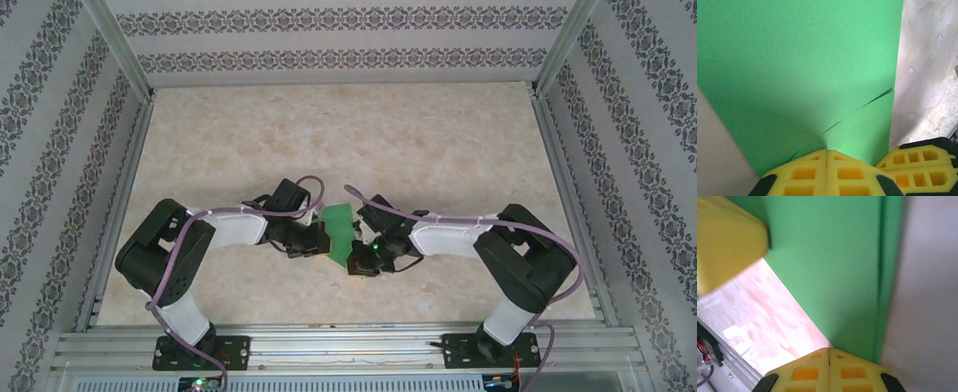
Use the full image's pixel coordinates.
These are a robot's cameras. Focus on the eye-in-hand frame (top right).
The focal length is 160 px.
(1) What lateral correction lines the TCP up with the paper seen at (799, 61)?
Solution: left by 0.011 m
